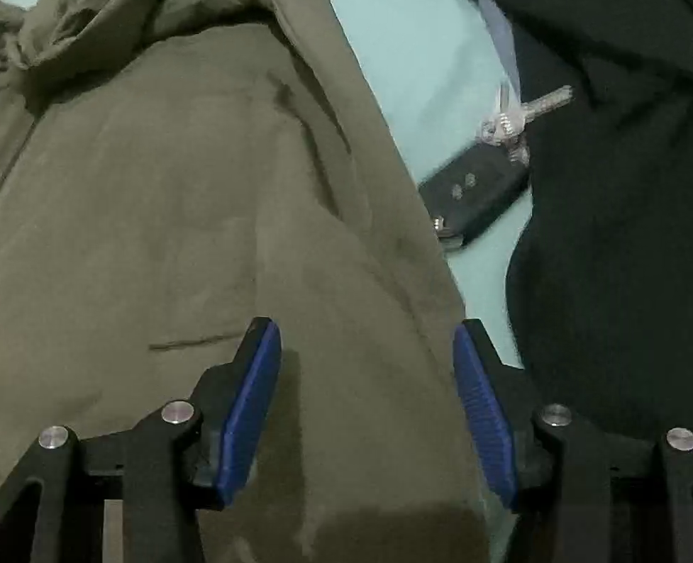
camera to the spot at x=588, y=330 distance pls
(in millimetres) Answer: 148 millimetres.
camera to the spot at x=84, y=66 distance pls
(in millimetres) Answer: 333 millimetres.
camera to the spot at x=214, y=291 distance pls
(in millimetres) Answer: 214 millimetres.
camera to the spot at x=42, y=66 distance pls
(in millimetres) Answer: 307 millimetres.
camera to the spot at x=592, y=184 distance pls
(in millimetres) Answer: 176 millimetres.
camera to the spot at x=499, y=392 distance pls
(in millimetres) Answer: 89 millimetres.
